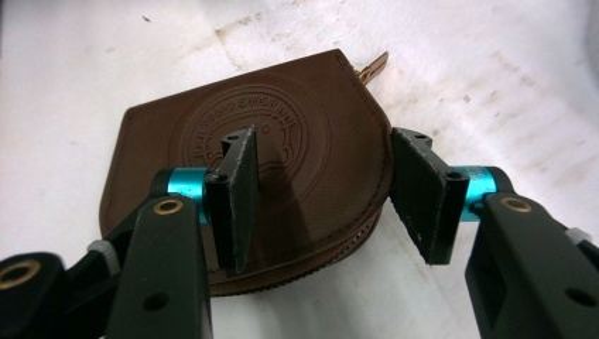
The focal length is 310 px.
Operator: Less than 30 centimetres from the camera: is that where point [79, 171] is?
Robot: yes
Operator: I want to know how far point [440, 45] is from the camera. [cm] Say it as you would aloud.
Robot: sixteen centimetres
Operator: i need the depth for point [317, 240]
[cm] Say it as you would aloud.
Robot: nine centimetres
